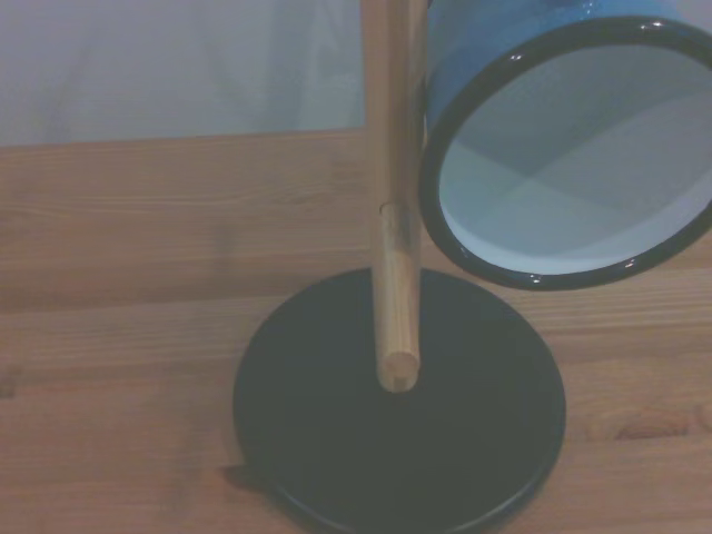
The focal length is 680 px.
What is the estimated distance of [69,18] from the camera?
2.243 feet

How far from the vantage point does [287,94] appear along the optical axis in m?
0.779

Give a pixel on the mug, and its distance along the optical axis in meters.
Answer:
(567, 168), 0.200 meters

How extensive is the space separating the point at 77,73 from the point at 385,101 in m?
0.614

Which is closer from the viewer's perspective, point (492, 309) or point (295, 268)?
point (492, 309)

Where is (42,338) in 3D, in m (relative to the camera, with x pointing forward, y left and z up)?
(0.371, 0.167, -0.037)

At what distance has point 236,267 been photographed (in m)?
0.403

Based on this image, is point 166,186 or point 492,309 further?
point 166,186

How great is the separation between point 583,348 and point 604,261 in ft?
0.496

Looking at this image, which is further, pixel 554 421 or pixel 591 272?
pixel 554 421

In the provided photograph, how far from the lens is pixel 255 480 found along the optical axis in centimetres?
30.7

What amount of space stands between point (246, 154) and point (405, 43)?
11.92 inches

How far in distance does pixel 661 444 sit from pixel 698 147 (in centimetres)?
17.4

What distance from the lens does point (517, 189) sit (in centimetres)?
20.5

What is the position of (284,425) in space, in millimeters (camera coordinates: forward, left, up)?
(310, 31, -70)

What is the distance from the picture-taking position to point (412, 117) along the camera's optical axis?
210mm

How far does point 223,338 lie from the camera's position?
1.200 ft

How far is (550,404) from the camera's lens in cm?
31.1
